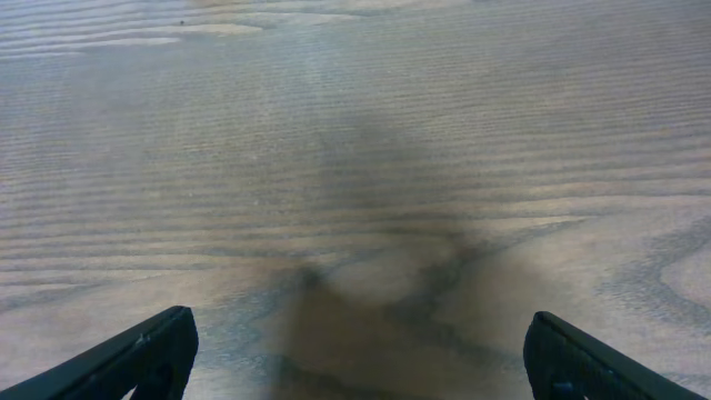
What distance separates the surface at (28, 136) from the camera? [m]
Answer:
Approximately 0.235 m
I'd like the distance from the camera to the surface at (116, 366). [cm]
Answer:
Approximately 6.6 cm
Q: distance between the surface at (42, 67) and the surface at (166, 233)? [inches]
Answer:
Approximately 7.3 in
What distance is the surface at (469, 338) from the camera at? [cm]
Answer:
Approximately 16.7 cm
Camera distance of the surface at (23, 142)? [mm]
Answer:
Approximately 233 mm
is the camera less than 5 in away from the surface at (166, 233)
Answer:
No
